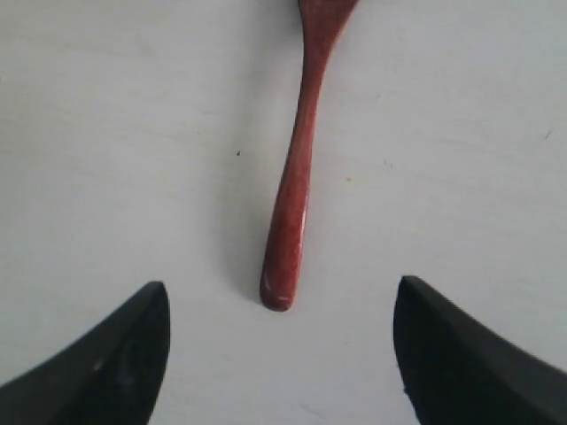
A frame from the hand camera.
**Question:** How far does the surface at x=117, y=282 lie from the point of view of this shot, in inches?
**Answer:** 7.7

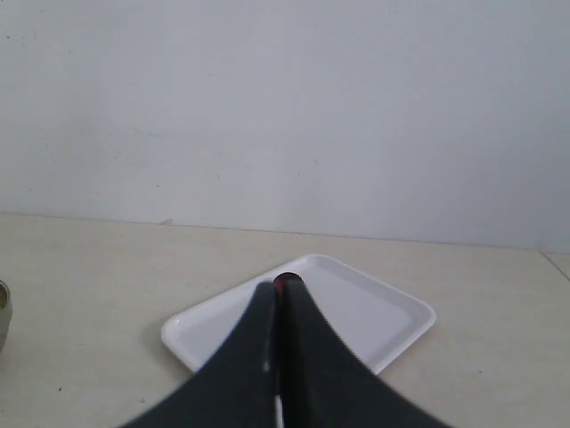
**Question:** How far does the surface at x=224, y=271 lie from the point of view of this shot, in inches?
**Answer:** 22.8

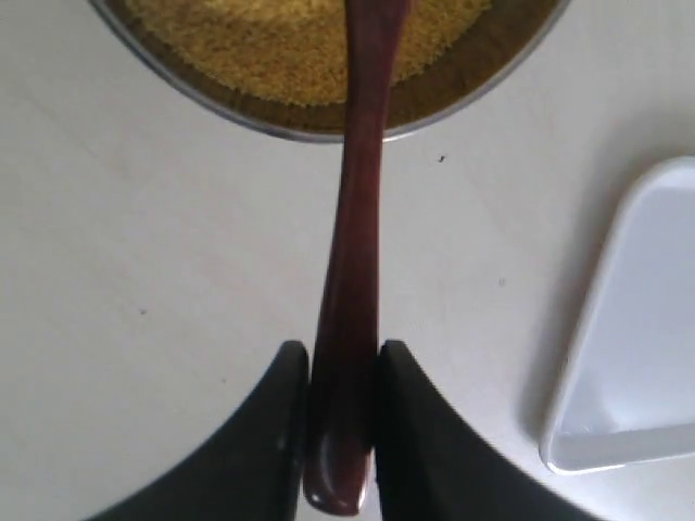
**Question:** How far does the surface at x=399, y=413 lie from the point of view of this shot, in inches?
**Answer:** 3.4

